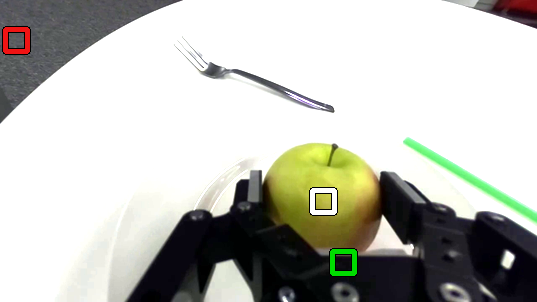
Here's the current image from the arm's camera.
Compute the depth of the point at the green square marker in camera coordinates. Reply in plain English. The depth of the point at the green square marker is 0.085 m.
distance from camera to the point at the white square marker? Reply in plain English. The picture puts the point at the white square marker at a depth of 0.137 m.
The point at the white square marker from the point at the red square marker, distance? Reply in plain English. In the real scene, the point at the white square marker and the point at the red square marker are separated by 2.011 m, point to point.
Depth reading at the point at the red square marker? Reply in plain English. The picture puts the point at the red square marker at a depth of 1.516 m.
